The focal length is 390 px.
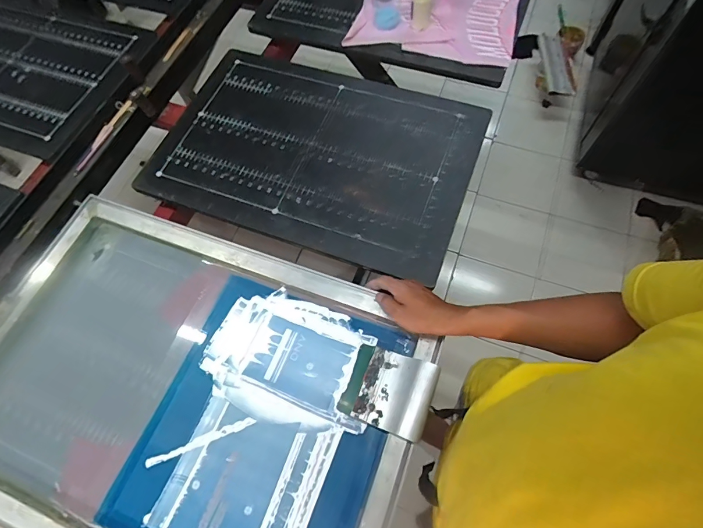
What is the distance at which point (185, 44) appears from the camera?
2.922ft

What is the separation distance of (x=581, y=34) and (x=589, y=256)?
1.036m

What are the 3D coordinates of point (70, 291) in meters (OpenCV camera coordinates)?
(-0.452, 0.044, 0.628)

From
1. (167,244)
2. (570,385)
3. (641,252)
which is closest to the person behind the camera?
(570,385)

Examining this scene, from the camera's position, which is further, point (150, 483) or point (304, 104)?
point (304, 104)

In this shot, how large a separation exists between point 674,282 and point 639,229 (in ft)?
4.167

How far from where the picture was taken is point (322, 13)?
2.934ft

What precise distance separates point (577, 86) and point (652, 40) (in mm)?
566

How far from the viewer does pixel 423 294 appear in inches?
21.29

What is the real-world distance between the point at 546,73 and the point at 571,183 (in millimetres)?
499

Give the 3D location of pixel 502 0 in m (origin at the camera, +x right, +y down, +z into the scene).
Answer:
(0.334, -0.581, 0.864)

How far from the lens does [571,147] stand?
4.948 feet

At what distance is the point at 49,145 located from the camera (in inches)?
30.98

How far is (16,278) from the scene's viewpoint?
643 mm

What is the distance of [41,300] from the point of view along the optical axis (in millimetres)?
621

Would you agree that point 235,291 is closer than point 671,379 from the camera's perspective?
No

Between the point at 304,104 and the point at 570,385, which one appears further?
the point at 304,104

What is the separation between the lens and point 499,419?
0.377 metres

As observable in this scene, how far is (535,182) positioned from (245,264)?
1.302m

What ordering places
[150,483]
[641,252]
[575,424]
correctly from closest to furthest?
[575,424], [150,483], [641,252]

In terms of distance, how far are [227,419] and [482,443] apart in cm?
35.7

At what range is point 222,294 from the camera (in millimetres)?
633

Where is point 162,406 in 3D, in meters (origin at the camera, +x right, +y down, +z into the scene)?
(-0.279, 0.210, 0.576)
